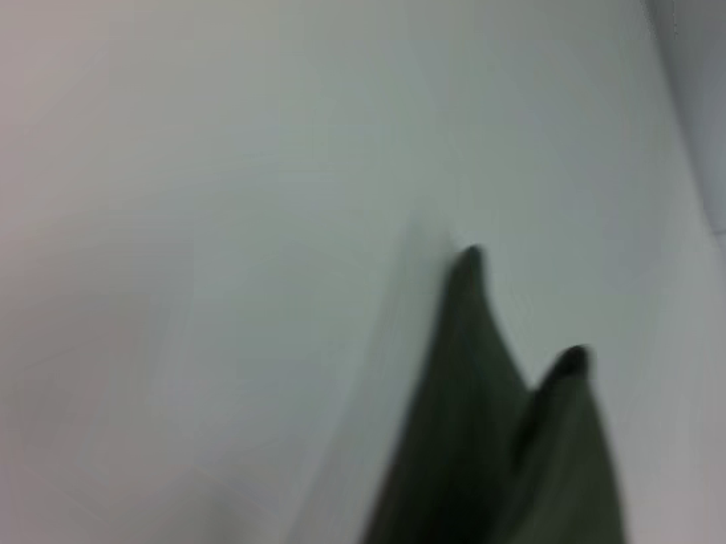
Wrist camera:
Query: What is the depth value of the point at <120, 496> (centimeters)?
Result: Roughly 17.0cm.
Query: What depth does the camera see the point at <94, 39> at (centimeters)?
Result: 18.4cm.
Query: Please tell me whether the point at <441, 311> or the point at <562, 128> is farther from the camera.
Result: My answer is the point at <562, 128>.
Query: Given the point at <69, 512> and the point at <666, 210>, return the one closer to the camera.
Result: That would be the point at <69, 512>.
Query: The point at <312, 232> — depth (centimeters)?
Result: Estimated at 24.7cm.
Query: Calculate the distance from the point at <441, 311> to the point at <312, 232>. Measure in centimeters.
Result: My estimate is 8.5cm.
